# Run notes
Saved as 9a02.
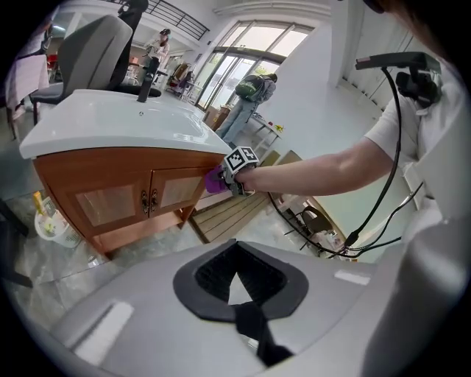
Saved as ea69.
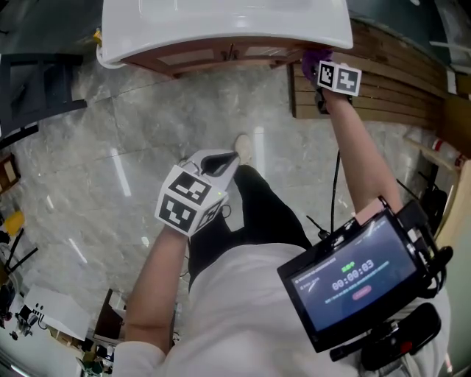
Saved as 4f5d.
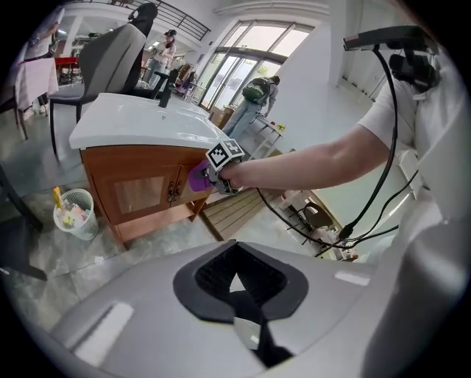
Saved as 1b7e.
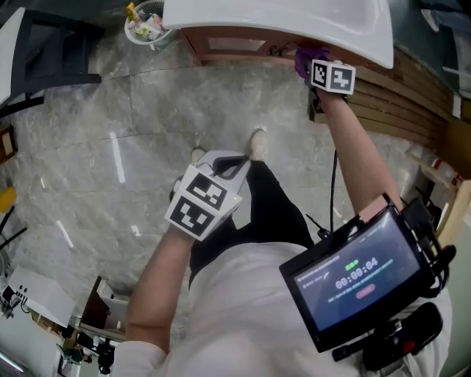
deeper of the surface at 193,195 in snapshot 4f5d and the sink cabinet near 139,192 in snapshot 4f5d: surface at 193,195 in snapshot 4f5d
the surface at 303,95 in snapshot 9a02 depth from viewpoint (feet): 6
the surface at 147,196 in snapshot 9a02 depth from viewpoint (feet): 1
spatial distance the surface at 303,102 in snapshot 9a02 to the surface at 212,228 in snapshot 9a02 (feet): 9
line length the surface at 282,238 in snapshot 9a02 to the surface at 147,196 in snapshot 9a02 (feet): 6
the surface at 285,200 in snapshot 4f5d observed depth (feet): 7
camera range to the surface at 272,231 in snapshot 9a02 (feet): 5
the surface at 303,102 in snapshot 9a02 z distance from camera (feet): 6
